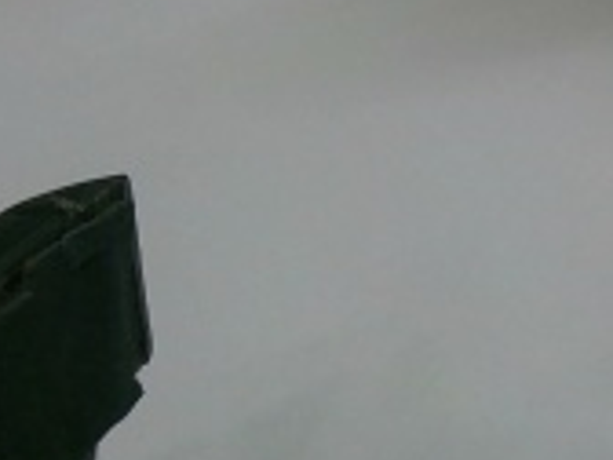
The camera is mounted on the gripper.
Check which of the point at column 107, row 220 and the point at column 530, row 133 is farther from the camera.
Between the point at column 530, row 133 and the point at column 107, row 220, the one that lies farther from the camera is the point at column 530, row 133.
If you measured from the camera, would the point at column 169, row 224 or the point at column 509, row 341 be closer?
Looking at the point at column 169, row 224 and the point at column 509, row 341, the camera sits closer to the point at column 509, row 341.
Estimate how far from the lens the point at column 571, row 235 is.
In this image, the depth of the point at column 571, row 235 is roughly 0.213 m.
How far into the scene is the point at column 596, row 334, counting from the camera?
Measured from the camera, the point at column 596, row 334 is 0.188 m away.
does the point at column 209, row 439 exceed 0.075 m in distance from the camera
yes
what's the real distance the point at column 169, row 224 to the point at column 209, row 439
The straight-line distance between the point at column 169, row 224 and the point at column 209, row 439 is 0.074 m.
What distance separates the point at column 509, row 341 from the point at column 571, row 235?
Going straight from the point at column 509, row 341 to the point at column 571, row 235 covers 0.042 m.
